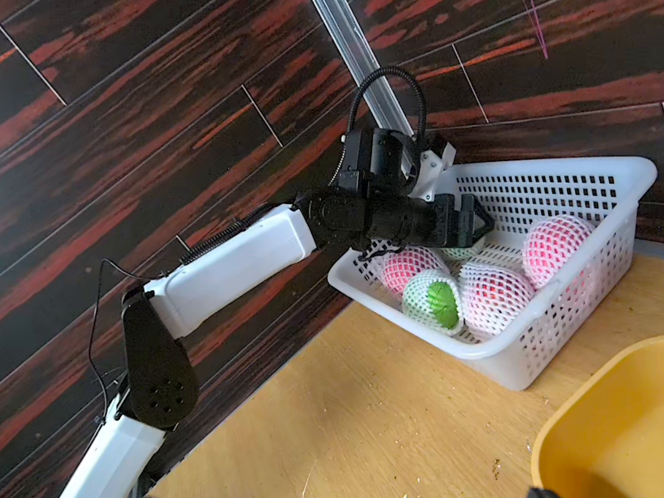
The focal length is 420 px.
line length the surface at (111, 325) to the surface at (469, 129):
0.64 m
camera depth of the surface at (111, 325):
0.69 m
the surface at (69, 469)-the surface at (488, 78) closer to camera:
the surface at (488, 78)
the surface at (337, 72)–the surface at (69, 469) distance:
0.80 m
depth to the surface at (469, 129):
0.64 m
relative depth the surface at (337, 72) wrt the surface at (65, 254):
0.11 m
camera range to the surface at (175, 22):
0.66 m
